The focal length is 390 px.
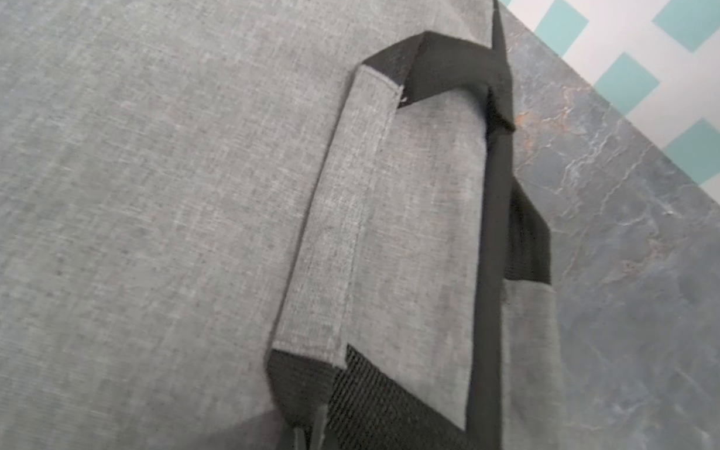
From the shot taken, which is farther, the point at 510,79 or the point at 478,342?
the point at 510,79

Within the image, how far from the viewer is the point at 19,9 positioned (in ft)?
0.366

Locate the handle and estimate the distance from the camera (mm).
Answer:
(346,207), 120 mm

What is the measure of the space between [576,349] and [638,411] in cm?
2.8

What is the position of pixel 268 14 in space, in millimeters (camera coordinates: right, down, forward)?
(-36, -76, 151)

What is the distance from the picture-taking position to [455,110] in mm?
166

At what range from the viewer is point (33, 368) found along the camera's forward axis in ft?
0.249

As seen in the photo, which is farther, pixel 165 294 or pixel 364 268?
pixel 364 268

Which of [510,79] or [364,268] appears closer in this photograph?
[364,268]

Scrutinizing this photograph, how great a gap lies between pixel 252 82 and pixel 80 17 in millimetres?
59

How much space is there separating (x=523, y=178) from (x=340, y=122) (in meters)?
0.101

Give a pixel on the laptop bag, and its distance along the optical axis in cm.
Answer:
(41, 194), 8.9 cm

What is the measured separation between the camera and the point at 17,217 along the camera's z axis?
3.36 inches

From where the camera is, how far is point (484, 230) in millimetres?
151

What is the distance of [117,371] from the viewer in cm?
8.2

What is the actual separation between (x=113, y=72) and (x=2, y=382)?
3.37 inches

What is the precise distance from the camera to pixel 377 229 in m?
0.126

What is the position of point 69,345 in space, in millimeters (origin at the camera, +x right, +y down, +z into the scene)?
(-66, 26, 80)

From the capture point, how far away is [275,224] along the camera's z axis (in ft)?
0.364
